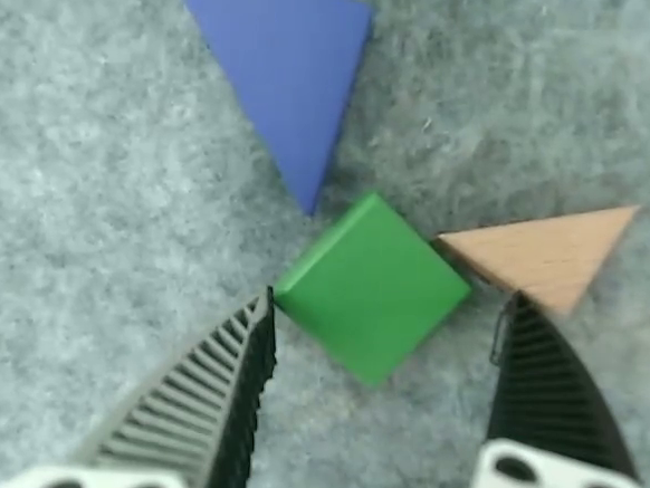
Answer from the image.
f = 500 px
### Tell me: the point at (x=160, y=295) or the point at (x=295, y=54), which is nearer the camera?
the point at (x=295, y=54)

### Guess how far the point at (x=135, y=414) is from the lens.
3.4 inches

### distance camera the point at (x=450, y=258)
5.0 inches

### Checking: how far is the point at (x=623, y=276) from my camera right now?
5.1 inches

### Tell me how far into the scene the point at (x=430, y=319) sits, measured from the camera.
4.8 inches

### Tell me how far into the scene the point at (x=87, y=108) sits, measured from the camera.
4.7 inches

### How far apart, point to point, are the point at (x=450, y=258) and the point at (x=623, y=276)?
1.8 inches

